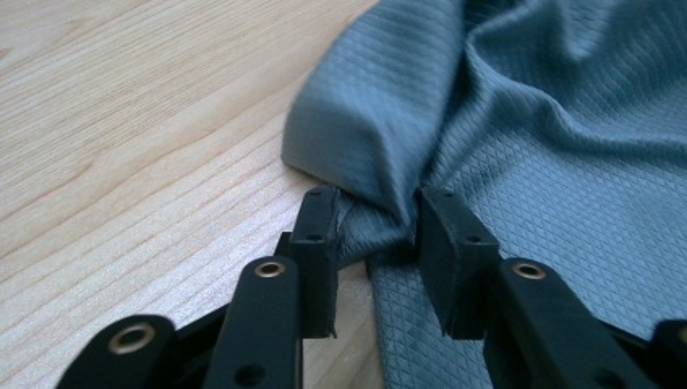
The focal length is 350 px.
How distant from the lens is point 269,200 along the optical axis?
0.401 ft

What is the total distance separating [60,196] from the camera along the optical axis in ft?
0.404

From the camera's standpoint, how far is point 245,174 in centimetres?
12.8

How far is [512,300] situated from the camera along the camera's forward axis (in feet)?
0.198

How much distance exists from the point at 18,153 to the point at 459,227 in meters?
0.162

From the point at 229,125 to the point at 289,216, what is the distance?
50 millimetres

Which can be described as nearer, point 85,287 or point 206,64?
point 85,287

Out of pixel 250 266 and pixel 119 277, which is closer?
pixel 250 266

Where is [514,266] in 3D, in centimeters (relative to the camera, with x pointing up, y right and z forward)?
(-1.4, 3.4, 6.9)

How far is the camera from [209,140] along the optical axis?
0.448ft

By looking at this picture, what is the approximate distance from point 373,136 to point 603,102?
0.110 metres

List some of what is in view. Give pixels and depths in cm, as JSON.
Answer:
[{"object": "cloth", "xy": [550, 162], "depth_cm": 11.5}]

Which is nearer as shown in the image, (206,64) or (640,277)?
(640,277)

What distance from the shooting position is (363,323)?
0.097 m

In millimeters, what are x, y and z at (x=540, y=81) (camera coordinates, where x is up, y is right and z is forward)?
(47, 82, 145)

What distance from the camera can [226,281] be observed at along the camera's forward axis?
107 millimetres

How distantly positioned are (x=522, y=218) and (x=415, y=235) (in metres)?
0.033

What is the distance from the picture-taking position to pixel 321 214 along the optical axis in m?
0.084
